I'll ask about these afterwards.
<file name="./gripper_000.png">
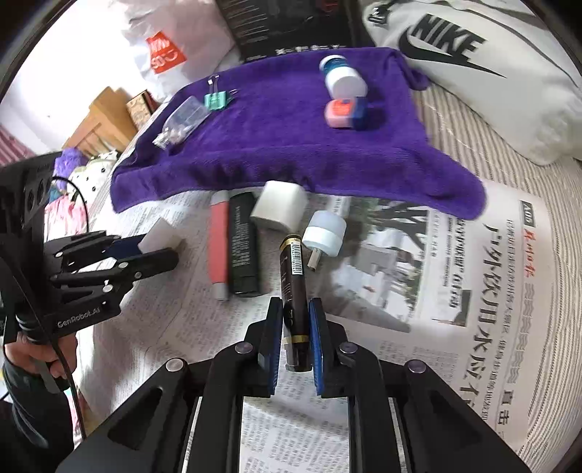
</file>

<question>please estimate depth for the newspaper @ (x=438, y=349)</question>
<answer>10cm</answer>
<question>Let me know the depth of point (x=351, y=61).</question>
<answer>20cm</answer>
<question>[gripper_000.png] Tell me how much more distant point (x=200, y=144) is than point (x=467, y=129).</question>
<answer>8cm</answer>
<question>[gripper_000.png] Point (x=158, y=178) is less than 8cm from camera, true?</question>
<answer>No</answer>
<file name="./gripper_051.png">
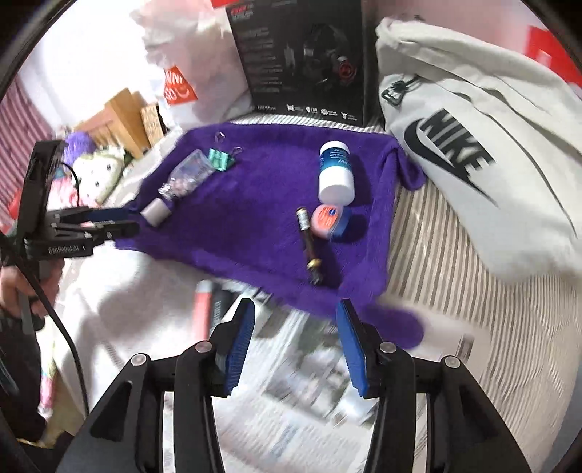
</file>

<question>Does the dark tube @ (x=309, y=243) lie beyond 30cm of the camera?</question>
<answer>No</answer>
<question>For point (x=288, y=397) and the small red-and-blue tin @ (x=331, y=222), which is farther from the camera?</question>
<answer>The small red-and-blue tin @ (x=331, y=222)</answer>
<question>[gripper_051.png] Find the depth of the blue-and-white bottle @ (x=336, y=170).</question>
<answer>21cm</answer>
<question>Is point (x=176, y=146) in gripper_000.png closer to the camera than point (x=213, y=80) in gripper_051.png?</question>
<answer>Yes</answer>
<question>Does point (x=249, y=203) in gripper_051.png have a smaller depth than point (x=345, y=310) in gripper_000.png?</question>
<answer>No</answer>
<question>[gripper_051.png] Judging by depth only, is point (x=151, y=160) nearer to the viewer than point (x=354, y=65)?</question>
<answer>No</answer>
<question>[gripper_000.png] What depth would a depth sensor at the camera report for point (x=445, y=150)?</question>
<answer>15cm</answer>
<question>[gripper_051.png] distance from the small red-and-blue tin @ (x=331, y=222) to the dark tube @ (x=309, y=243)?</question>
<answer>3cm</answer>
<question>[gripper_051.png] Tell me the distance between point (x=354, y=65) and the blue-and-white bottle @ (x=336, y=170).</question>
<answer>17cm</answer>
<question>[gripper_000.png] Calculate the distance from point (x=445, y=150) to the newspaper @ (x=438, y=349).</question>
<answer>16cm</answer>
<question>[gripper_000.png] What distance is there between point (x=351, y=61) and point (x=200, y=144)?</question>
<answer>21cm</answer>
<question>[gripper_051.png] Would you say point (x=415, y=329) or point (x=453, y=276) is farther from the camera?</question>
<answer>Point (x=453, y=276)</answer>
